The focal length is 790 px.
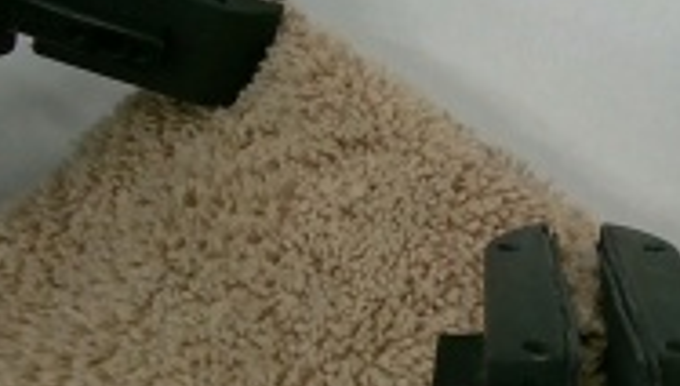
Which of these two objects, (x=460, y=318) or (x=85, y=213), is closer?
(x=460, y=318)

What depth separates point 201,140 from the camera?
166 millimetres

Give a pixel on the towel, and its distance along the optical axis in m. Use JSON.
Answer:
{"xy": [187, 384], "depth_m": 0.122}

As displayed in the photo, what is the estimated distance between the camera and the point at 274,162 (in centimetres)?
15.0

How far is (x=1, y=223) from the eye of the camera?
0.18 meters

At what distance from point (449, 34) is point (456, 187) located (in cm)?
5.7

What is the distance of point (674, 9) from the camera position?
14.8 cm

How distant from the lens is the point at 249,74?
0.16m

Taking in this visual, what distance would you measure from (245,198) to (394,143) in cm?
2.8

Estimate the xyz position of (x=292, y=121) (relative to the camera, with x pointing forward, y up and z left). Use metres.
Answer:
(0.154, 0.013, 0.008)

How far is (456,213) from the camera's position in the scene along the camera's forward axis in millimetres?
122

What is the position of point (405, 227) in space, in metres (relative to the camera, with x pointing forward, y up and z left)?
(0.125, -0.005, -0.011)

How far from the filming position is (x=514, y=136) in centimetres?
14.9

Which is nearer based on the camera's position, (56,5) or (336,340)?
(336,340)

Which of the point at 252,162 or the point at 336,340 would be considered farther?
the point at 252,162

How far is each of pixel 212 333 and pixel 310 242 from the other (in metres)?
0.02

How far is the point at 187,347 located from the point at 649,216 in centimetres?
7.7

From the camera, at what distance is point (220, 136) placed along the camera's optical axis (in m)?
0.16
